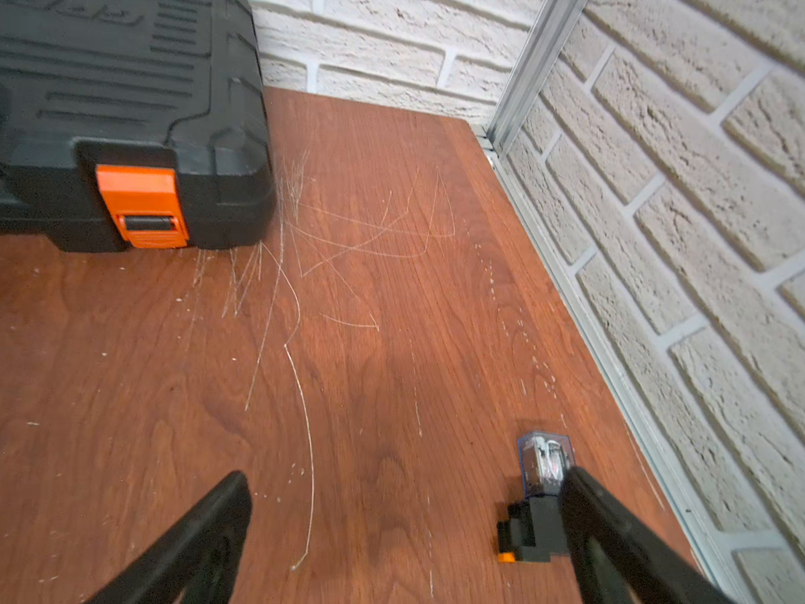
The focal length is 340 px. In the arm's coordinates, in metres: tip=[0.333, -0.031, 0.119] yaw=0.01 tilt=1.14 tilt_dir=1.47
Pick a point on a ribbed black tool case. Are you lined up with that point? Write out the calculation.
Ribbed black tool case: pixel (107, 137)
Spot straight below the gripper: (359, 532)
Gap right in the image: about -0.156 m
Gap up in the image: about 0.146 m
Image right, in the arm's axes = (cos(yaw), sin(yaw)) = (cos(0.01), sin(0.01)) = (1.000, 0.010)
Image up, in the arm's axes = (-sin(yaw), cos(yaw)) = (-0.010, 1.000)
Move = gap right * image right + gap up * image up = -0.156 * (1.000, 0.010) + 0.146 * (-0.010, 1.000) = (-0.157, 0.144) m
Target = tip + move = (0.333, -0.031) + (-0.157, 0.144) = (0.176, 0.113) m
Distance to move = sqrt((-0.157)^2 + 0.144^2) = 0.213 m
Lined up (within 0.02 m)? 0.213 >= 0.02, so no
